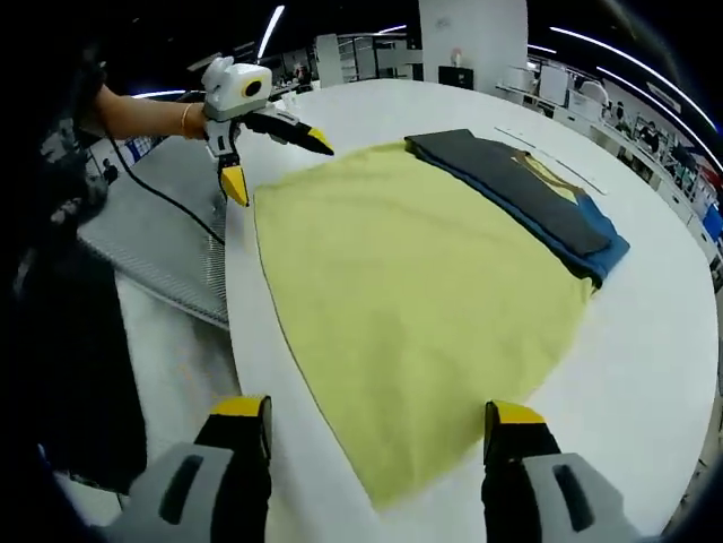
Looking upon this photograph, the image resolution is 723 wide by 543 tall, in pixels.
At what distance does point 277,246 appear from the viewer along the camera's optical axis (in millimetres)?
214

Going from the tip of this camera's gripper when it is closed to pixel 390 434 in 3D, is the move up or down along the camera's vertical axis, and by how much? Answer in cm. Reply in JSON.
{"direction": "down", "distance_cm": 2.3}

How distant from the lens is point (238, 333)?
16.3 centimetres

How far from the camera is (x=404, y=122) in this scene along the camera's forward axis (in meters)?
0.41

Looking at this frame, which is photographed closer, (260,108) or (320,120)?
(260,108)

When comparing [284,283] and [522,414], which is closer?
[522,414]

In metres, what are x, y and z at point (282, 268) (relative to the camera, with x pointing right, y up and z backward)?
(-0.080, 0.019, -0.195)

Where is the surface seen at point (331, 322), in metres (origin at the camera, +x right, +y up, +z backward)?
(-0.029, -0.022, -0.158)

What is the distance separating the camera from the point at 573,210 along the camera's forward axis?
205mm

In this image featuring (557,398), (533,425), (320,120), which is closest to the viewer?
(533,425)

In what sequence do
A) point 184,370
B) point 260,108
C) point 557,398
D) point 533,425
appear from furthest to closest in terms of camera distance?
point 260,108 > point 184,370 > point 557,398 > point 533,425

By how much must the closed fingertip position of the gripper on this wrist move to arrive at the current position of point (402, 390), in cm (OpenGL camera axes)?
(0.4, -0.1, 0.1)

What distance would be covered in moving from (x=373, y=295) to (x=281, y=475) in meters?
0.14

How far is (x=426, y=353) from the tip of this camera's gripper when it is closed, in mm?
28

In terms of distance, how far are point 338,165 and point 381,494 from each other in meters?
0.35

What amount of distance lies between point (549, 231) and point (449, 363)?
17.5 cm

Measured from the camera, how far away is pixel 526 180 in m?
0.24

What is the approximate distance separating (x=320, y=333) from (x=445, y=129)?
450mm

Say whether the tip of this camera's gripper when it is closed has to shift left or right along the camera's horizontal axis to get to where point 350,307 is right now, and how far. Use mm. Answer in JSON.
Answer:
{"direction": "left", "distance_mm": 28}

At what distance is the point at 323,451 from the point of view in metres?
0.11

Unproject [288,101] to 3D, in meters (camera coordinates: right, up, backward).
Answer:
(-0.381, 0.836, -0.753)

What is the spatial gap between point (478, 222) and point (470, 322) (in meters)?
0.11

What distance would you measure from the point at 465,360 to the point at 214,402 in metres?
0.21

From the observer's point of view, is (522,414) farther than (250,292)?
No

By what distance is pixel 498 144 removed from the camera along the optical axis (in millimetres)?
326

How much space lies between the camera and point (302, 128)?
9.68 inches

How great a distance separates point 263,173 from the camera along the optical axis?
0.33 m
